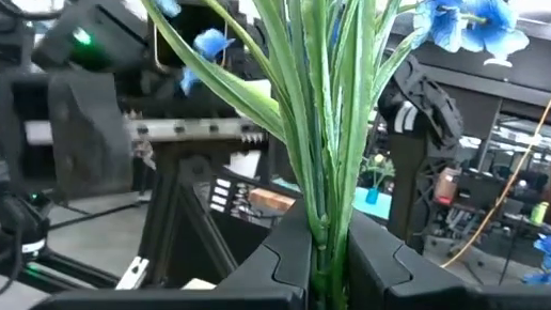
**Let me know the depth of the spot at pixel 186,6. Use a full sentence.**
The range from the camera to the spot at pixel 186,6 is 20.6 cm.

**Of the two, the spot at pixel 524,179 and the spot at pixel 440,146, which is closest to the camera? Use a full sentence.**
In this photo, of the spot at pixel 524,179 and the spot at pixel 440,146, the one closer to the camera is the spot at pixel 440,146.

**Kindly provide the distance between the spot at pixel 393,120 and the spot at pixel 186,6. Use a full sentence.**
The distance separating the spot at pixel 393,120 and the spot at pixel 186,6 is roughly 29.4 cm.

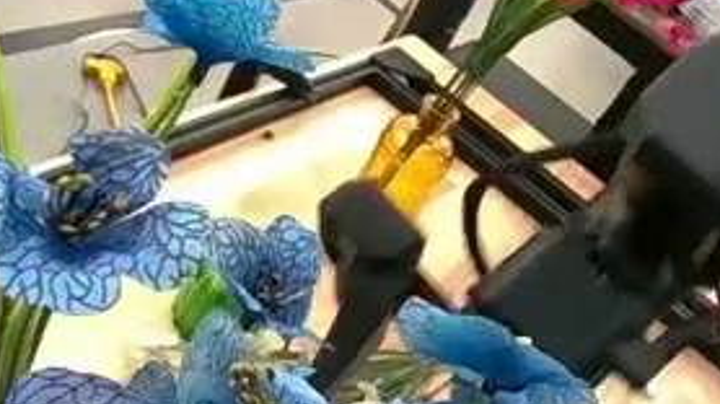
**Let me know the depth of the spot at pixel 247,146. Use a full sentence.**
The range from the camera to the spot at pixel 247,146 is 75.6 cm.

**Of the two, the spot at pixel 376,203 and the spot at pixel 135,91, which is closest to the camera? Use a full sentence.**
In this photo, of the spot at pixel 376,203 and the spot at pixel 135,91, the one closer to the camera is the spot at pixel 376,203.

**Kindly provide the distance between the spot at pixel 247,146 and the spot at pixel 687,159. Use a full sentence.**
The distance separating the spot at pixel 247,146 and the spot at pixel 687,159 is roughly 53.6 cm.

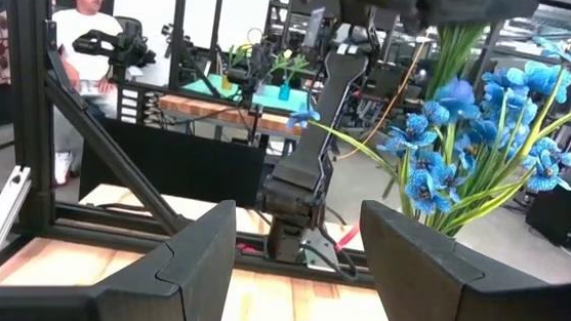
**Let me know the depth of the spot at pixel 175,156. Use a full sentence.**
The range from the camera to the spot at pixel 175,156 is 142.3 cm.

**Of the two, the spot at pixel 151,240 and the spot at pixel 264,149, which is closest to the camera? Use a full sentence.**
In this photo, of the spot at pixel 151,240 and the spot at pixel 264,149, the one closer to the camera is the spot at pixel 151,240.

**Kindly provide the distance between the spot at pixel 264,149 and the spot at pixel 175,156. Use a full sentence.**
The distance separating the spot at pixel 264,149 and the spot at pixel 175,156 is roughly 38.8 cm.

